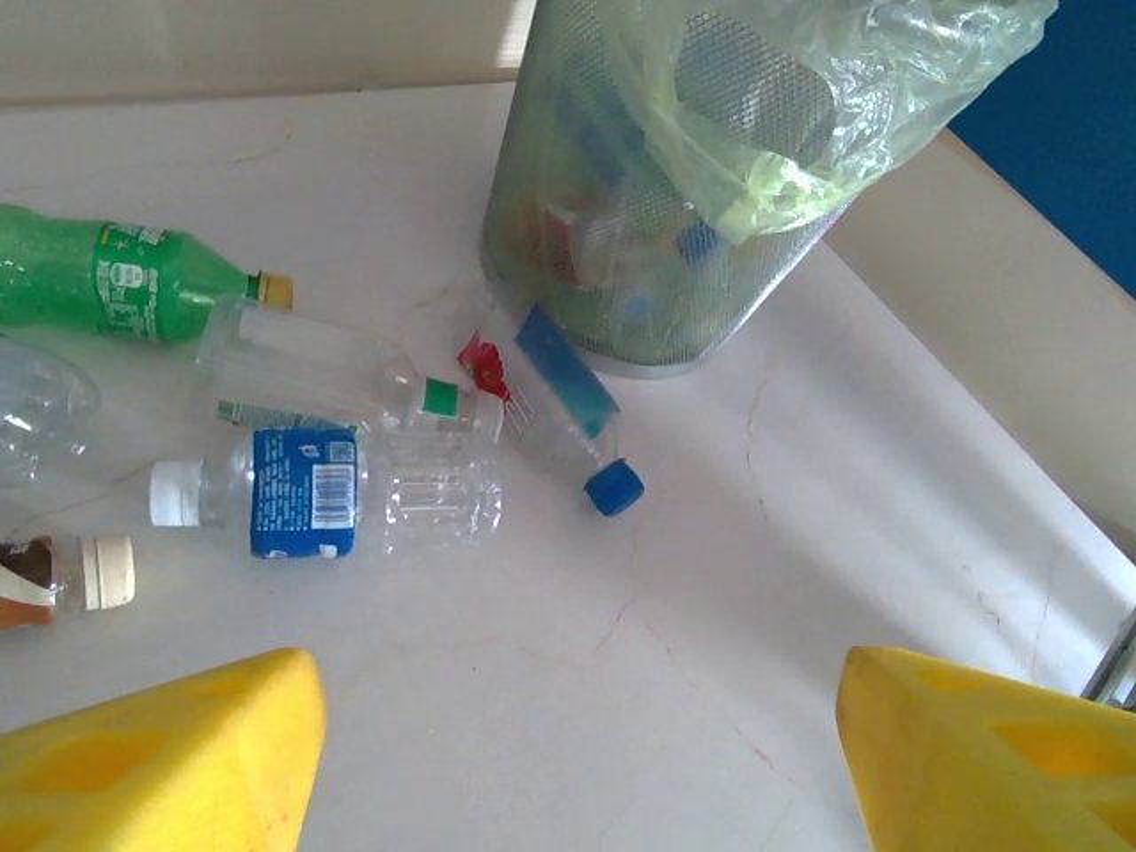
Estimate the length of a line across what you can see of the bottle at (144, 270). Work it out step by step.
Actual size ≈ 5.8 cm
Edges: (137, 336), (149, 227)
Size in the image = √((149 - 137)² + (336 - 227)²) = 110 px
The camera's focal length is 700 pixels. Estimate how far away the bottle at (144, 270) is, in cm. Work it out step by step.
Depth = focal length · actual size / size in the image = 700 · 5.8 / 110 = 36.9 cm
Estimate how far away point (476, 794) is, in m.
0.325
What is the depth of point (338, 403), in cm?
36.5
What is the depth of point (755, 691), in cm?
40.5
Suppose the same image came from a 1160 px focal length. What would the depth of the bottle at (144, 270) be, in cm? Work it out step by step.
Depth = focal length · actual size / size in the image = 1160 · 5.8 / 110 = 61.2 cm
